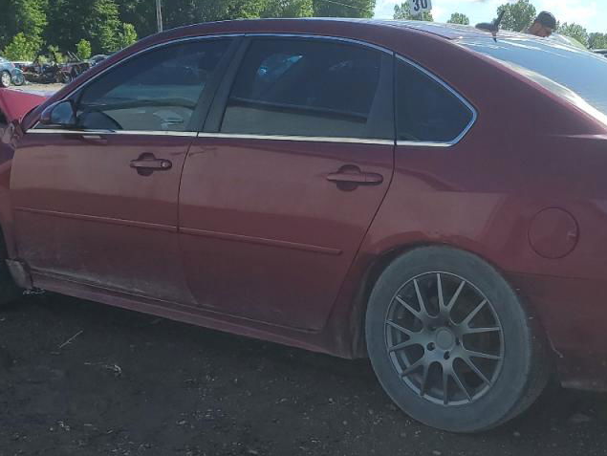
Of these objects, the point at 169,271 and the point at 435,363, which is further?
the point at 169,271

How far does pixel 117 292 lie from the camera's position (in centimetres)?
459

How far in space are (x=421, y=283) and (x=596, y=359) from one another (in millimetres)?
737

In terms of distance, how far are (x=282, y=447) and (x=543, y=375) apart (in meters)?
1.03

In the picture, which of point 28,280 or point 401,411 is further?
point 28,280

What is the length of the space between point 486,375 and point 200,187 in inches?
60.2

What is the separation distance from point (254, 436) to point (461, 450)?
0.81m

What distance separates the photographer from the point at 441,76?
11.9 ft

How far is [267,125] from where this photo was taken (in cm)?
400

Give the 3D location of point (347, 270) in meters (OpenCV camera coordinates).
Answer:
(0.18, 0.17, 3.67)

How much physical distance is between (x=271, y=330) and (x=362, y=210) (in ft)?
2.44

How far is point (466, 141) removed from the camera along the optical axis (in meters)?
3.45

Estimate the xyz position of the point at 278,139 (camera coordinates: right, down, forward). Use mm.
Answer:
(-102, -377, 3928)

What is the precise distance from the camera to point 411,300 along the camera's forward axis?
141 inches

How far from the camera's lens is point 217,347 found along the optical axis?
4.66 meters

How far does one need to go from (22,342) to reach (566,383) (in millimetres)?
2855

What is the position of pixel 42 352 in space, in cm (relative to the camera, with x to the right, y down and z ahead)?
(-130, 62, 465)

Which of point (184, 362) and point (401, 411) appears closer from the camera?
point (401, 411)

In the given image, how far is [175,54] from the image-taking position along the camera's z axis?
4478mm

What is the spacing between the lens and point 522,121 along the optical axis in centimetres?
336

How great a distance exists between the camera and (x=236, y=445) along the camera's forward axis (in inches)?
139
